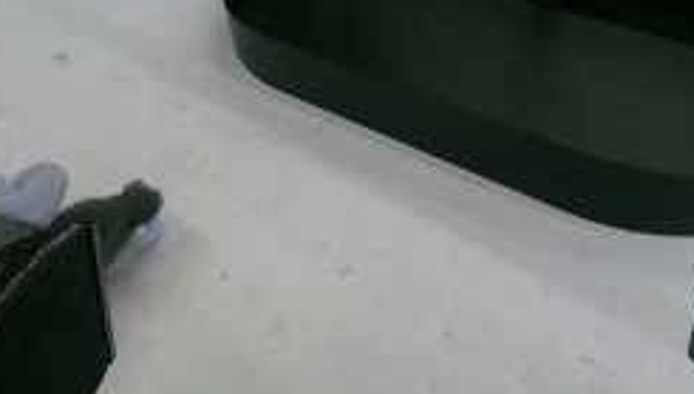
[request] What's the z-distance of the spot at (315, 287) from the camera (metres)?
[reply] 0.216 m
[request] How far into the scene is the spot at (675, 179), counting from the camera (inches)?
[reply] 8.0 in
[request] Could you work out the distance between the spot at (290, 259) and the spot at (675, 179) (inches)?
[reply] 5.2 in
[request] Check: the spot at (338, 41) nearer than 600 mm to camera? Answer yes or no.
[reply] Yes
